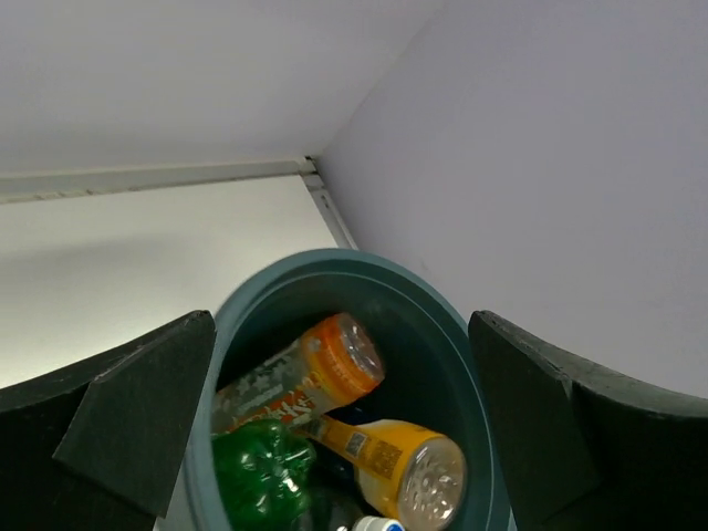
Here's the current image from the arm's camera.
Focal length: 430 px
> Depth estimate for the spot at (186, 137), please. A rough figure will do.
About 21 in.
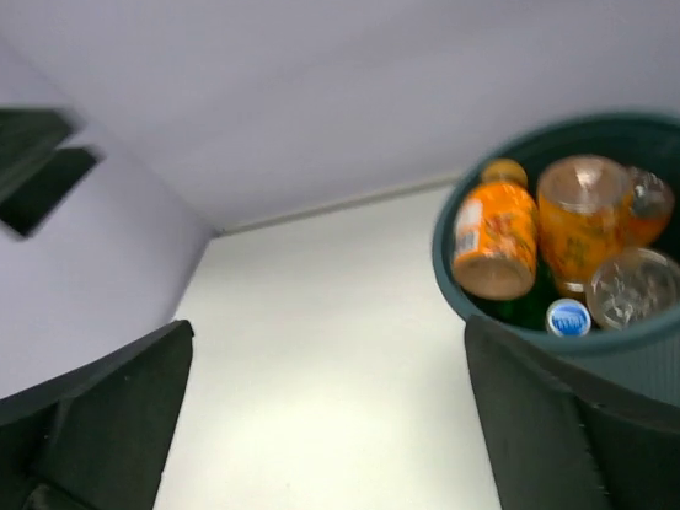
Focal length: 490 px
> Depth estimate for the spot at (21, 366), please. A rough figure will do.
About 31 in.
